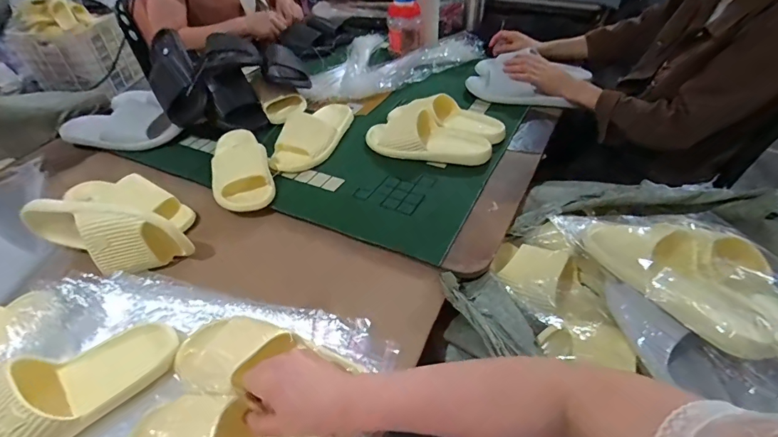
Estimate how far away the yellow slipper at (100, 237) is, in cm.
60.2
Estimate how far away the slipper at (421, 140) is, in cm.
79.9
